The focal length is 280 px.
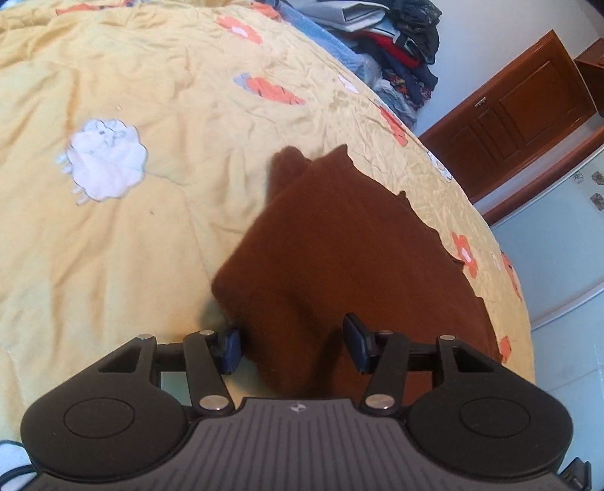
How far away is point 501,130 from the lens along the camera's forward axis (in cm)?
189.0

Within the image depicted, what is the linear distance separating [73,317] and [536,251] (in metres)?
1.599

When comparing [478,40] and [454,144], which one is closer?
[478,40]

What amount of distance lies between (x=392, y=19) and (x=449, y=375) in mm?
2092

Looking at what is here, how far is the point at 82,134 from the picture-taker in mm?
147

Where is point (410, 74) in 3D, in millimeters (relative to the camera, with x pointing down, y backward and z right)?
(-1287, -1629, 822)

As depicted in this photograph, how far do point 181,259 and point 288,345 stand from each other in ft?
0.270

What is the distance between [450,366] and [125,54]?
36.1 cm

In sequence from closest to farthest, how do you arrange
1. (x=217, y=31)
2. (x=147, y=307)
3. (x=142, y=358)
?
1. (x=142, y=358)
2. (x=147, y=307)
3. (x=217, y=31)

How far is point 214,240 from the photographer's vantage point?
7.23 inches

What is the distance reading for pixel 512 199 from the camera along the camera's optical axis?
1.292 metres

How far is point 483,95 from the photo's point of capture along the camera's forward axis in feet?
5.758

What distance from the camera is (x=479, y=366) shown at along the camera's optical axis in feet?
0.240

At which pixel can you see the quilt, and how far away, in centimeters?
(113,246), 13.8 centimeters

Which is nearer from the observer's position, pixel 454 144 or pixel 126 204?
pixel 126 204

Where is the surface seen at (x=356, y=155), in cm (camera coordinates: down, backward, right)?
(-13.8, -38.0, 8.5)

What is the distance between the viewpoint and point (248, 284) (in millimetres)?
154

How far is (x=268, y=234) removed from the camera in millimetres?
180
